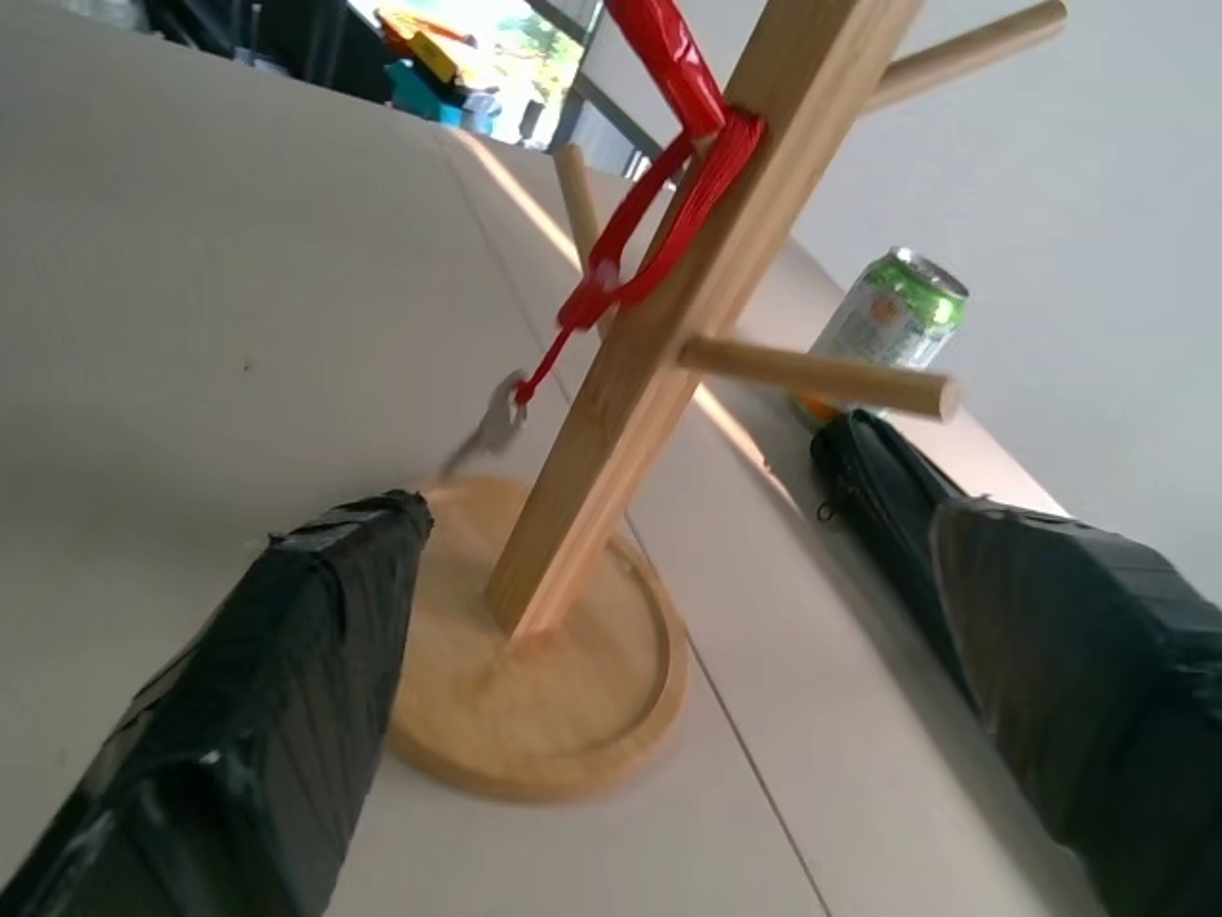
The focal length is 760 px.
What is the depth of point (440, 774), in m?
0.209
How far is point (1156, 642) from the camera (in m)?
0.064
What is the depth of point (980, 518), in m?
0.091
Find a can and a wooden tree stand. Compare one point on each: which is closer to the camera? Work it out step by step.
Can: at (898, 316), depth ≈ 45.9 cm
Wooden tree stand: at (545, 669), depth ≈ 24.7 cm
Compare the depths: 24.7 < 45.9
Closer to the camera: wooden tree stand
